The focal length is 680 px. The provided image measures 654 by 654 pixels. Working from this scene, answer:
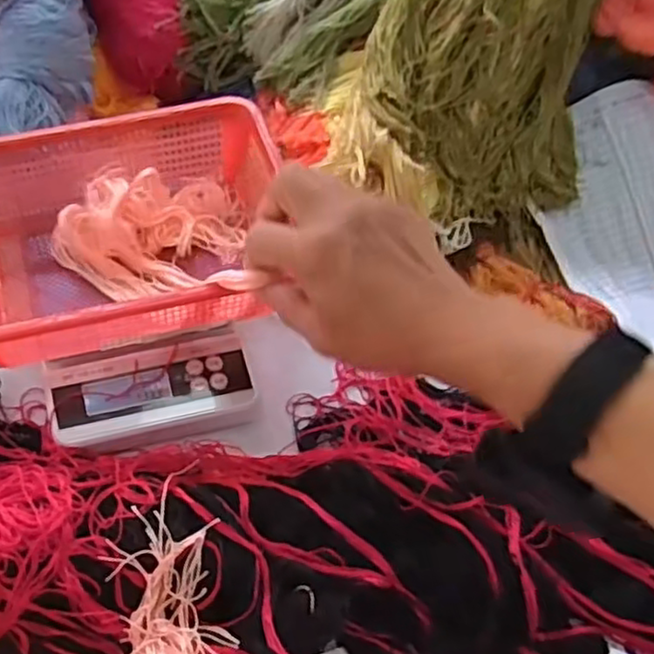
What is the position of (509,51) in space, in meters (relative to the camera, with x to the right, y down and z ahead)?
(0.128, -0.201, 0.612)

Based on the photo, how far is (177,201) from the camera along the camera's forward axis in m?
0.545

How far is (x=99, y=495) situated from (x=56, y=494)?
29 mm

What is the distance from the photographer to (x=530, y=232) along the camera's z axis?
2.084 feet

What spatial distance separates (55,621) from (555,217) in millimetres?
515

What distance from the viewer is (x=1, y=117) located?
0.528m

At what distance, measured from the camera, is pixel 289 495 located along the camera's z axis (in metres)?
0.430

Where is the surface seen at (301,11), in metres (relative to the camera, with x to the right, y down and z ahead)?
(-0.033, -0.268, 0.668)

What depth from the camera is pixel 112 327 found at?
17.91 inches

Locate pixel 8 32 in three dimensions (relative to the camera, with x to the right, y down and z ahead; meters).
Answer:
(-0.257, -0.230, 0.551)

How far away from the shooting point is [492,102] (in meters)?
0.616

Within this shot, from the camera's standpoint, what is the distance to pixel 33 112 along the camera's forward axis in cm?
54.8

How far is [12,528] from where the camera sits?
35.3cm

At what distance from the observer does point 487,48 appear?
604mm

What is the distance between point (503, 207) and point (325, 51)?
0.653ft

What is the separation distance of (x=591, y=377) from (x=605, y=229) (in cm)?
35.0
